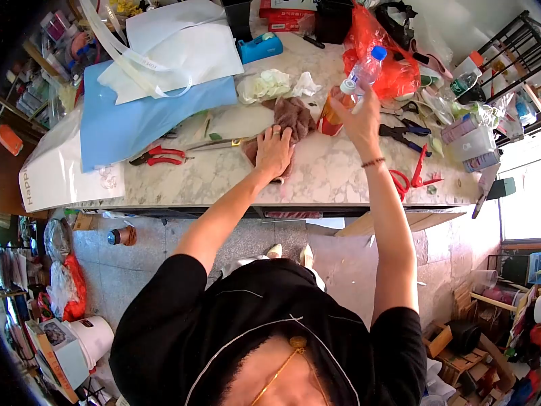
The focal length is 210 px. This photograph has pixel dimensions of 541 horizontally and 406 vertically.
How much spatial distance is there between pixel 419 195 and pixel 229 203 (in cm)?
51.4

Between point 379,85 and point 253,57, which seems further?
point 253,57

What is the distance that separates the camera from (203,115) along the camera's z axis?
1.733 feet

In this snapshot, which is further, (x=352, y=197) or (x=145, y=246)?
(x=145, y=246)

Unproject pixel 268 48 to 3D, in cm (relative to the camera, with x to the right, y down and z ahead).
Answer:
(-2.4, -48.5, 52.2)

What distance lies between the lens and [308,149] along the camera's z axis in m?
0.516

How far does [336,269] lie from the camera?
4.338ft

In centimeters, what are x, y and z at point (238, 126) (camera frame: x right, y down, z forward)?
(-8.7, -20.0, 51.8)

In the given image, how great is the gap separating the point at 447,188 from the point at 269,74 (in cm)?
65.2

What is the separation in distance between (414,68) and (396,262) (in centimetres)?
65.7

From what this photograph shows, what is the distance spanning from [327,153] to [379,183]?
0.219 metres

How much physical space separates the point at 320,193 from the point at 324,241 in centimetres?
95.6

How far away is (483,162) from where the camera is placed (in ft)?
1.324

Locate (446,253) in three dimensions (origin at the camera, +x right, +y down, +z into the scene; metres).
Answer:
(1.518, 0.432, 1.297)

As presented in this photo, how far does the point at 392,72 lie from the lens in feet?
1.600

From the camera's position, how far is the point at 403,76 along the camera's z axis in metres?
0.479

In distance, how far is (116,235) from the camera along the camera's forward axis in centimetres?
119.5

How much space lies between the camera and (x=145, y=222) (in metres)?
1.348

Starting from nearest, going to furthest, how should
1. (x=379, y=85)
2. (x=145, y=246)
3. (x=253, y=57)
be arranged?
(x=379, y=85), (x=253, y=57), (x=145, y=246)

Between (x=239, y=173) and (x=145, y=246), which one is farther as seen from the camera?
(x=145, y=246)

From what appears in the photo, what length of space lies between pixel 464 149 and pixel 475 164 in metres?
0.096

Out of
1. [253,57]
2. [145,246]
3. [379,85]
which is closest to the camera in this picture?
[379,85]

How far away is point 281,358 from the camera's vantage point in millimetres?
169
